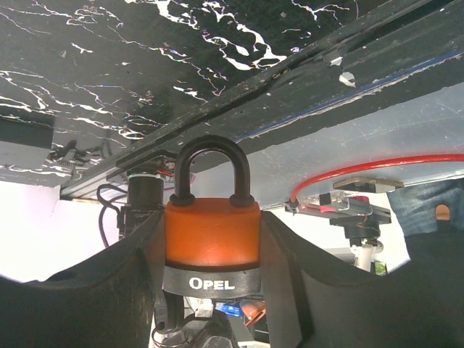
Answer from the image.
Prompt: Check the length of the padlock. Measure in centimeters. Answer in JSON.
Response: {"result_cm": 7.1}

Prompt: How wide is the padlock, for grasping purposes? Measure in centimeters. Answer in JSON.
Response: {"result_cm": 4.1}

